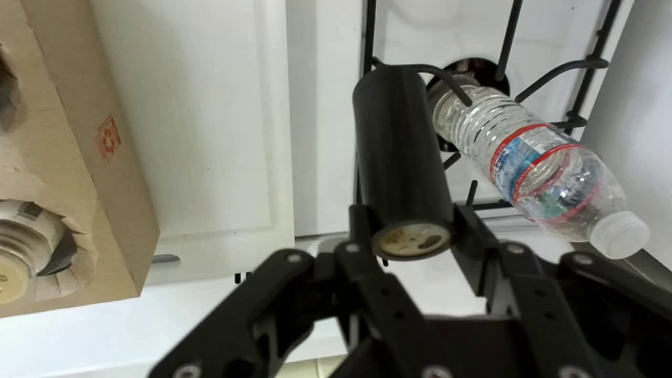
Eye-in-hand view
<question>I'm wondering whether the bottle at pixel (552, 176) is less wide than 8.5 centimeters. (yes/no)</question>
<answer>Yes.</answer>
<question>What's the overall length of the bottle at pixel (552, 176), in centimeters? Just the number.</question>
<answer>21.2</answer>
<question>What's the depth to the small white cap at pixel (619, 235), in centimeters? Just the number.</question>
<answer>23.5</answer>
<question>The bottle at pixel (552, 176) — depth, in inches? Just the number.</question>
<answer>10.3</answer>
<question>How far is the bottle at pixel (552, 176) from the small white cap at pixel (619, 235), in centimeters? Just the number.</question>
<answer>5.3</answer>
